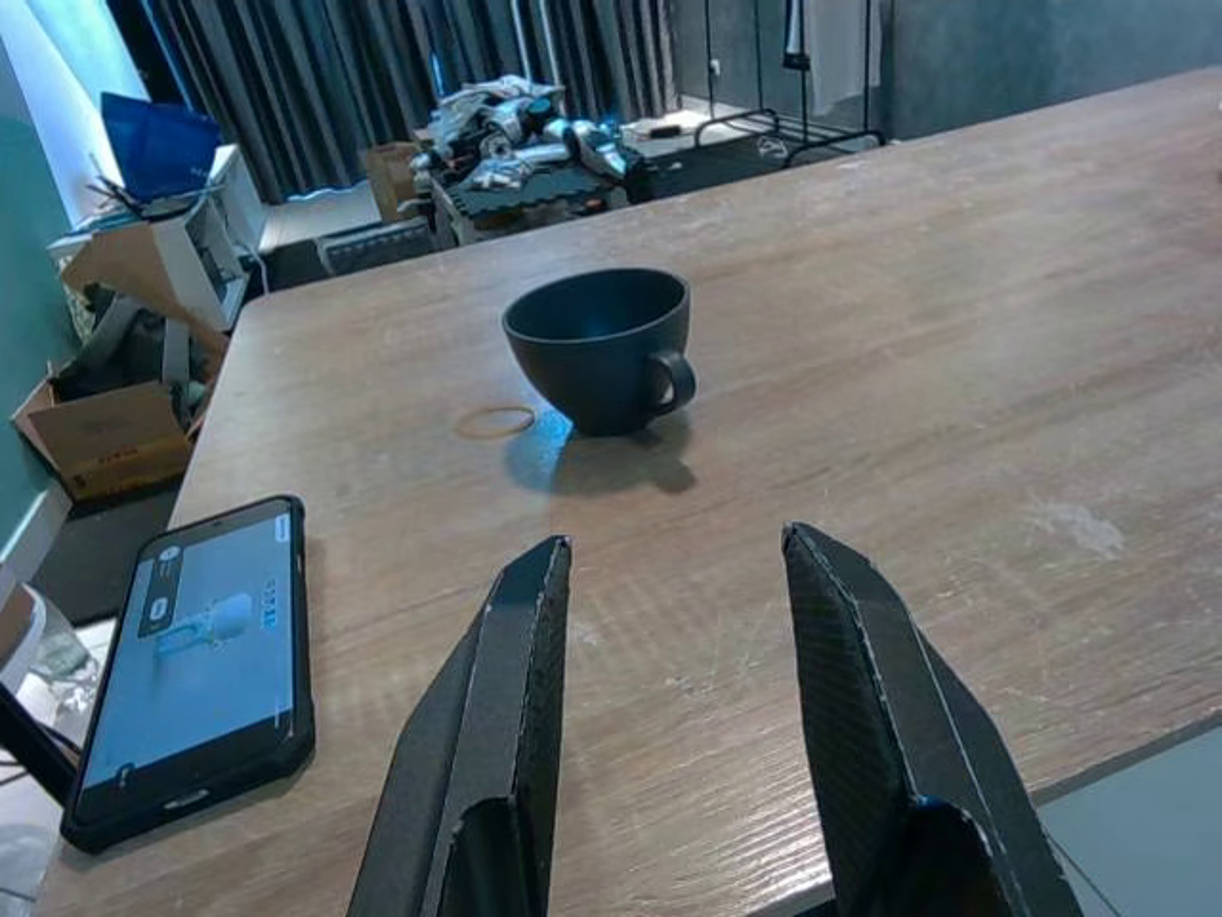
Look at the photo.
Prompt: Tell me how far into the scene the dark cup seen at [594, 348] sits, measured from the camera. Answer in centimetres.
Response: 35.2

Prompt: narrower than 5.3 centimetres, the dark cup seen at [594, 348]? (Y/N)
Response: N

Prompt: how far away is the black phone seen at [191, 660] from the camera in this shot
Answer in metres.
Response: 0.288

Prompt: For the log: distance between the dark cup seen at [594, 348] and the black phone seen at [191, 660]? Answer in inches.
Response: 8.1

